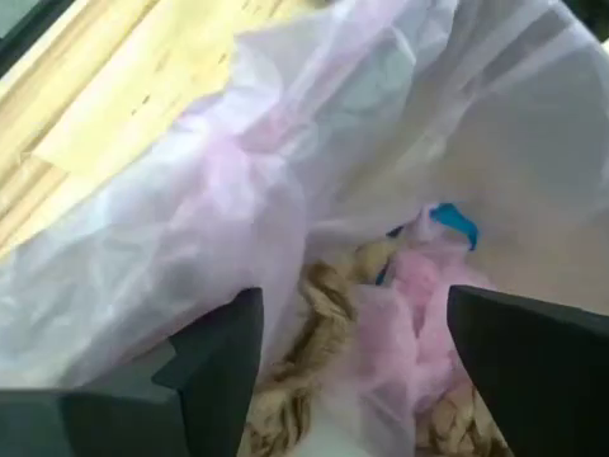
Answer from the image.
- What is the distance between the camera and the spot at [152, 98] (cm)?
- 34.3 cm
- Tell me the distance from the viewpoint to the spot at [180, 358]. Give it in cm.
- 7.0 cm
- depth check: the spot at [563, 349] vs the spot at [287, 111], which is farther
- the spot at [287, 111]
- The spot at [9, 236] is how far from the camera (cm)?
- 29.4 cm
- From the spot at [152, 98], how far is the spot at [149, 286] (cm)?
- 30.5 cm
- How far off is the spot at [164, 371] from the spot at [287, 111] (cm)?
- 7.4 cm
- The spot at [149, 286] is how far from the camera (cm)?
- 7.9 cm
